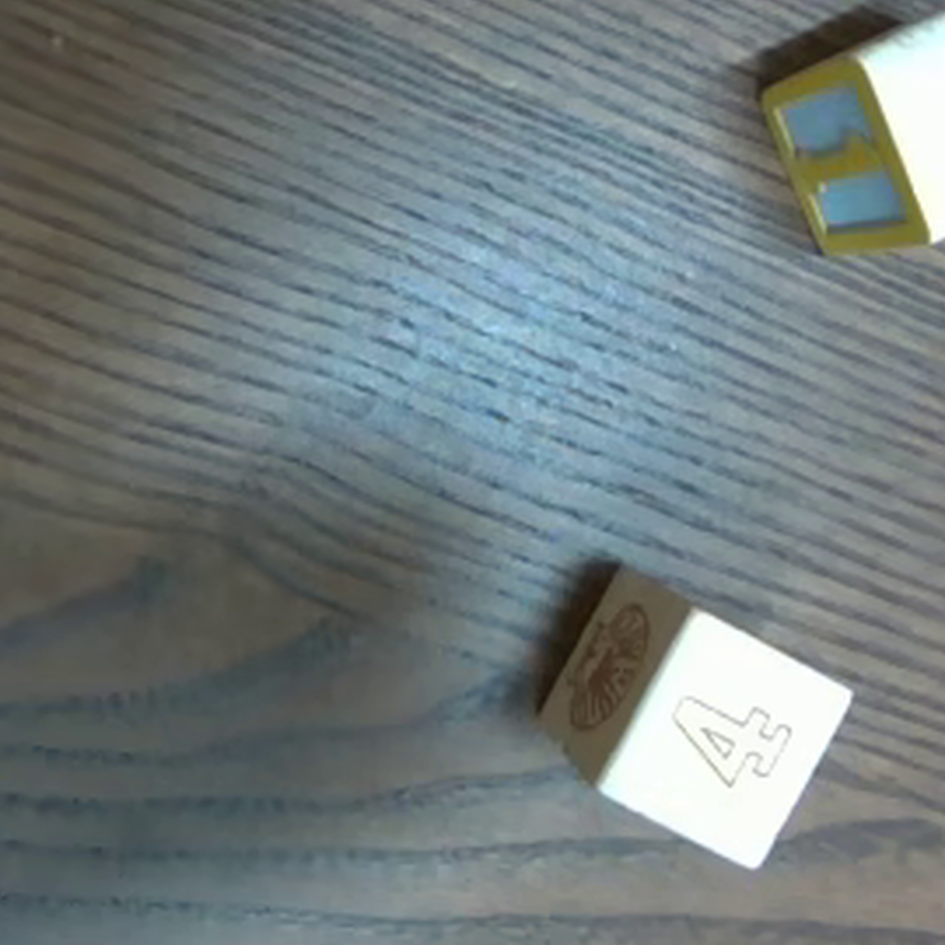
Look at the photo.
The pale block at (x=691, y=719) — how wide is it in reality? approximately 1.5 in
